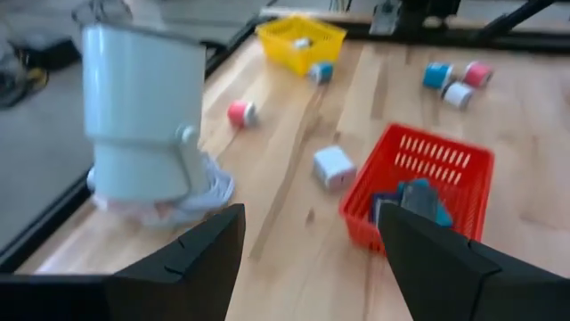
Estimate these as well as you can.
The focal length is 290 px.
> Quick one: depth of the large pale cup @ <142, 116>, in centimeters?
around 24.5 cm
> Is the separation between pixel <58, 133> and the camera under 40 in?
nope
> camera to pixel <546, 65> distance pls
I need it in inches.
around 20.4 in
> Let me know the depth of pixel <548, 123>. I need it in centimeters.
around 41.1 cm
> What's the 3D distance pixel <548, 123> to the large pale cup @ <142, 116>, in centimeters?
around 52.7 cm
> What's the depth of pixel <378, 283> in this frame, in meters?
around 0.271 m
